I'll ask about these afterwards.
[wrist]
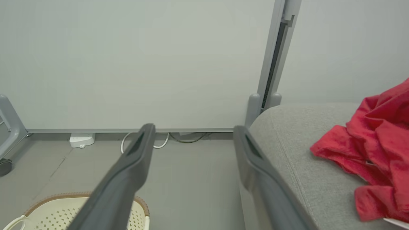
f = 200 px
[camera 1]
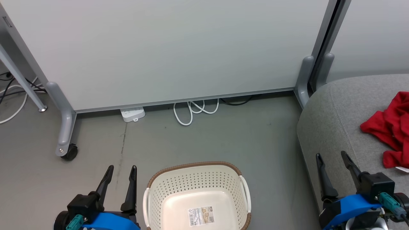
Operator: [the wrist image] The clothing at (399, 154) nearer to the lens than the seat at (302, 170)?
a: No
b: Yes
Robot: b: Yes
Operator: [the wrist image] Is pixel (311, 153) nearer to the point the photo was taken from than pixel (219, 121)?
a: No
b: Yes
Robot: b: Yes
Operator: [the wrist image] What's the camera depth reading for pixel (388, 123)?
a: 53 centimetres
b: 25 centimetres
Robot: b: 25 centimetres
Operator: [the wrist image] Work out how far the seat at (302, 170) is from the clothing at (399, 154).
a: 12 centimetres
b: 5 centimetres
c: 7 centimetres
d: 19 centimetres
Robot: a: 12 centimetres
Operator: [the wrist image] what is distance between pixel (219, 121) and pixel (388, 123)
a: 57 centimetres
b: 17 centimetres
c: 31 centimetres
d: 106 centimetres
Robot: a: 57 centimetres
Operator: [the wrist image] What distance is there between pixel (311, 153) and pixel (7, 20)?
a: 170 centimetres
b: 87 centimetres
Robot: b: 87 centimetres
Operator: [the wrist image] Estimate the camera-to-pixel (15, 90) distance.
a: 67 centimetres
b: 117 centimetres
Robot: a: 67 centimetres
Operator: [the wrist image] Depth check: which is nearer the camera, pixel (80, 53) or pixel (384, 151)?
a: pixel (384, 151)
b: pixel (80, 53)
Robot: a: pixel (384, 151)
